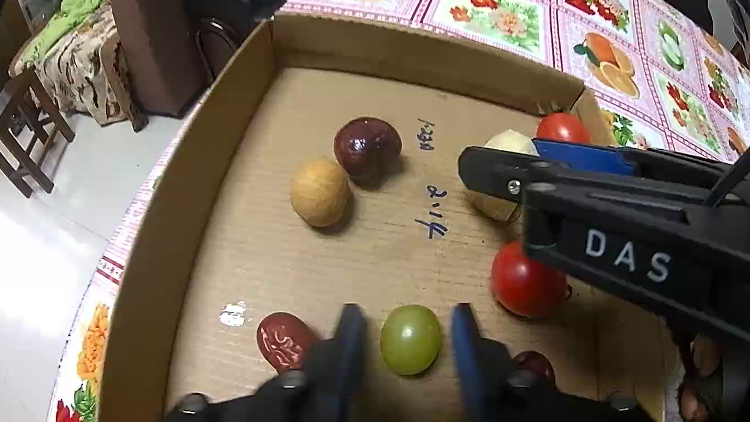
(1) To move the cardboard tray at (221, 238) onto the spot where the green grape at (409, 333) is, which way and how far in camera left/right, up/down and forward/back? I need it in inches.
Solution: Right by 3.3 inches, then down by 1.2 inches, then back by 1.0 inches
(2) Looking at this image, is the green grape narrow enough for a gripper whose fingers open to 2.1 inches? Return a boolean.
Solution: True
